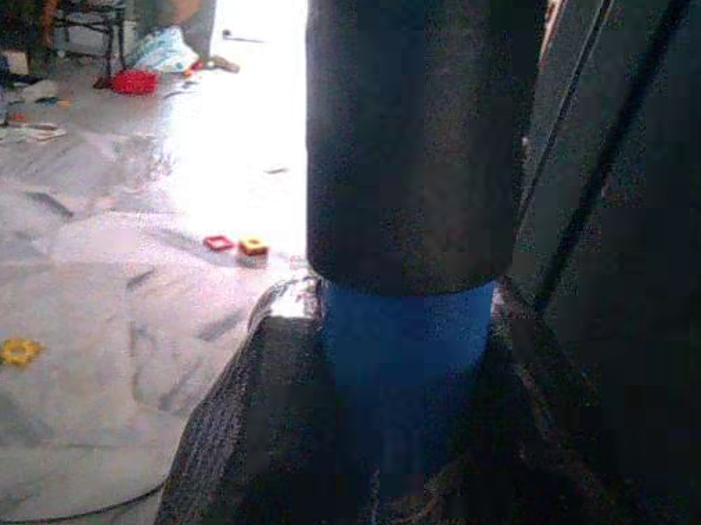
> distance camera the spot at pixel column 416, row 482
Estimated at 7.2 centimeters.
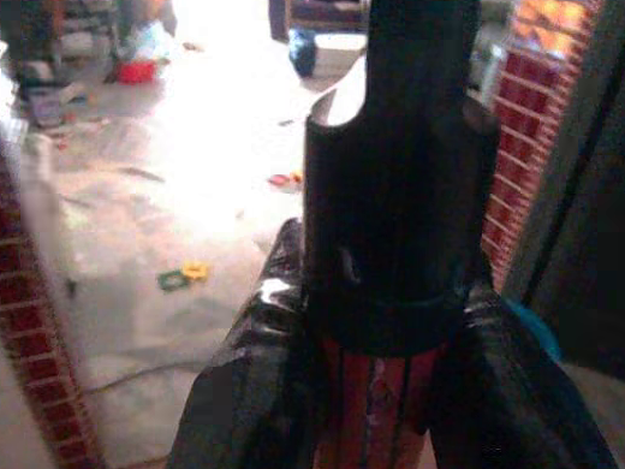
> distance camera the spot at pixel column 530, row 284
Estimated at 110.1 centimeters.
